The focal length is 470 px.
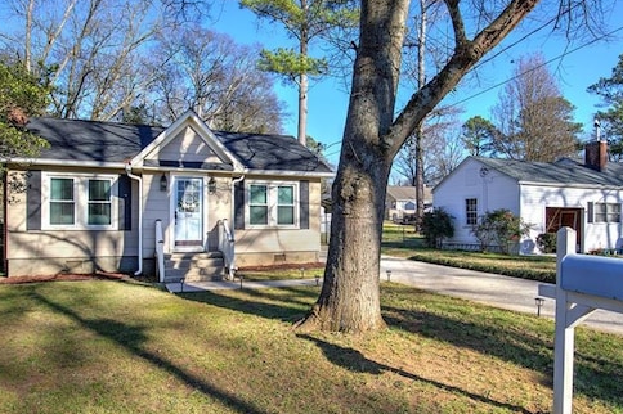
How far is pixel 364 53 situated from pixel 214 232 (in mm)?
7883

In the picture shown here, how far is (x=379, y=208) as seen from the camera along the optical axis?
18.5 feet

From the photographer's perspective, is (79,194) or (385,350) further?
(79,194)

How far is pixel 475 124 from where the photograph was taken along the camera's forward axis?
1873 inches

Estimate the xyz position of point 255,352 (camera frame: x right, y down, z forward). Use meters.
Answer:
(-0.60, 1.57, 4.98)

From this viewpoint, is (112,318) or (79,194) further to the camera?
(79,194)

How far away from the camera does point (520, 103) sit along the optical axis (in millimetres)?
36279

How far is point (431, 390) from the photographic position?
13.2ft

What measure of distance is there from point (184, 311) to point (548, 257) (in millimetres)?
14994

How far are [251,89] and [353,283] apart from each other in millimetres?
28850

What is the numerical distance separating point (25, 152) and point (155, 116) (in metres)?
19.5

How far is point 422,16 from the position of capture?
31.1 feet

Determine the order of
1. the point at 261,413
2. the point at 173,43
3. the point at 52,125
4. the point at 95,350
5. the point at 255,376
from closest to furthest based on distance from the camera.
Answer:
the point at 261,413
the point at 255,376
the point at 95,350
the point at 52,125
the point at 173,43

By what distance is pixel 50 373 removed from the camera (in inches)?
172

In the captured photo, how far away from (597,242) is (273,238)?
52.1 ft

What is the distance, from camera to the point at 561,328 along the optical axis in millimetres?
3325

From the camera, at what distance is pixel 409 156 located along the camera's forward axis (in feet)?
184

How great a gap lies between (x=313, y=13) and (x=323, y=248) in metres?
10.5

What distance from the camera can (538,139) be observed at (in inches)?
1366

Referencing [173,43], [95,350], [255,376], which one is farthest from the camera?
[173,43]

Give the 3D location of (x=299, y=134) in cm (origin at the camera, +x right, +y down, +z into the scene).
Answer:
(-57, -336, 2187)

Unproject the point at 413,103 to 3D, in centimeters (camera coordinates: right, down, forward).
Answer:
(111, -113, 515)

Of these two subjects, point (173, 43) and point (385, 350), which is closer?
point (385, 350)
